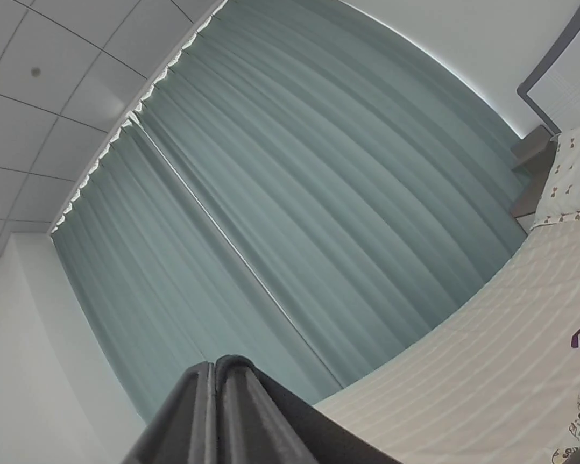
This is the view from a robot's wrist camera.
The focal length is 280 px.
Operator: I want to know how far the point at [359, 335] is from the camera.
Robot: 1.58 m.
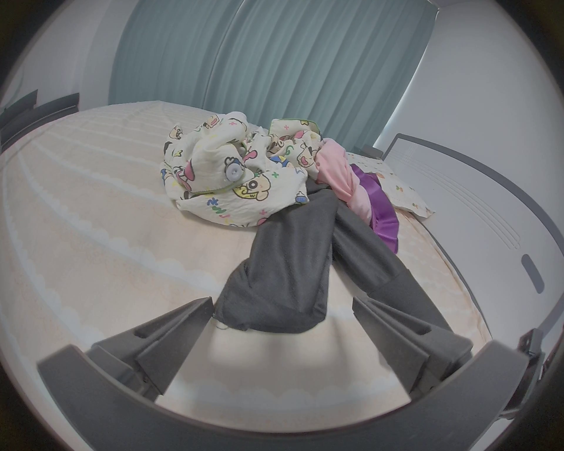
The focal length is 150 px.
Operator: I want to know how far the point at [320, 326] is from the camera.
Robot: 0.12 m.
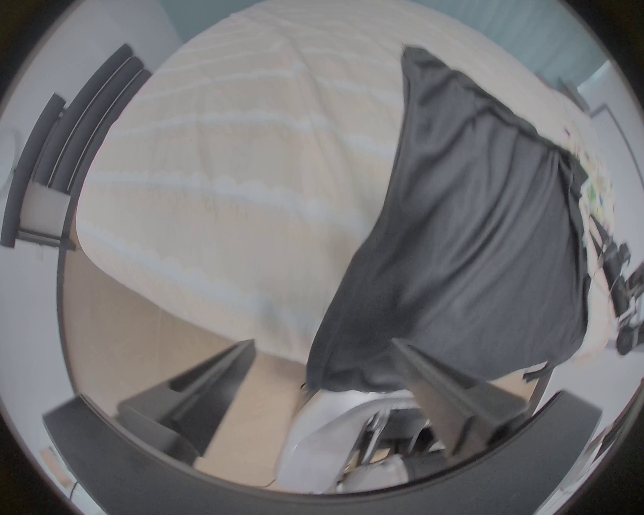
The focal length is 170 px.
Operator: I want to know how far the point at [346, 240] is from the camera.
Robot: 0.12 m.
